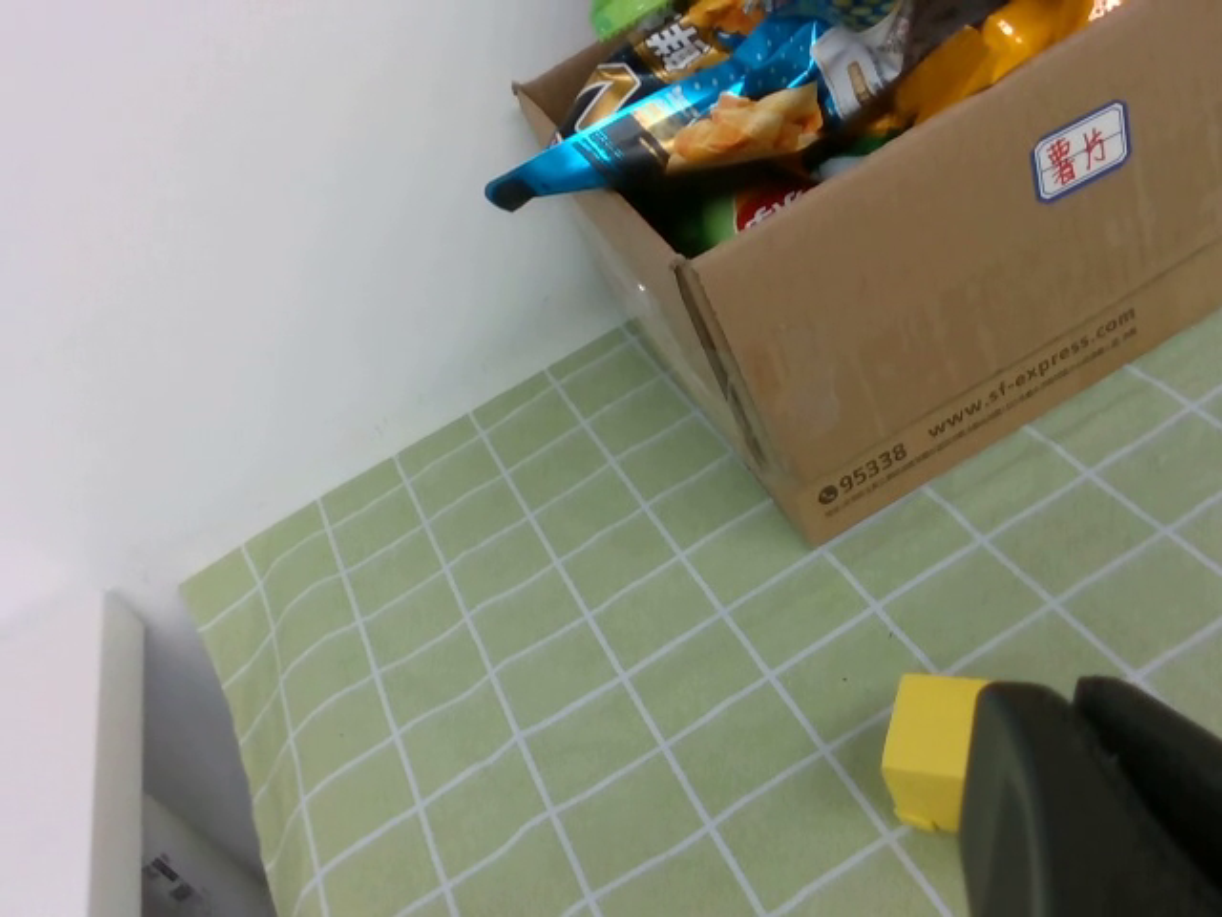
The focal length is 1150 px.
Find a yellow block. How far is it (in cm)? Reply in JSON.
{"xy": [936, 707], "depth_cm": 36.6}
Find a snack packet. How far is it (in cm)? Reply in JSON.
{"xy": [804, 71], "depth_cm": 42.9}
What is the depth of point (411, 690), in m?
0.518
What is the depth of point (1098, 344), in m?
0.466
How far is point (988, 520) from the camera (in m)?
0.456
